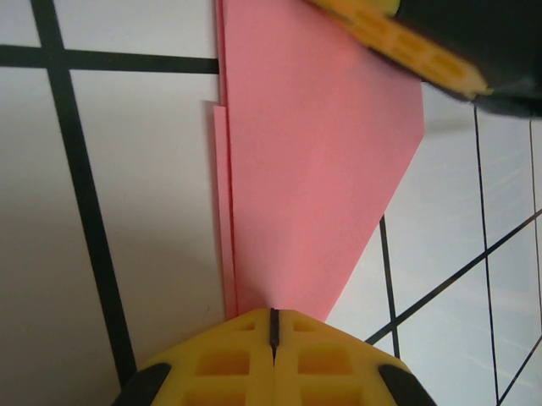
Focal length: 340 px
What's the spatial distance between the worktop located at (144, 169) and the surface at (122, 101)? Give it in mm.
15 mm

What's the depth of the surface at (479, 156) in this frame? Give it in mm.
191 mm

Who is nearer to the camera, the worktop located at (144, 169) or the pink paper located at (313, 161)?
the worktop

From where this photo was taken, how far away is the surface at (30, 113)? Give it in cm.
6.3 cm

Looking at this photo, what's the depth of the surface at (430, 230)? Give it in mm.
156 mm

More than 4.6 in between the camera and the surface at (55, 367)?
no

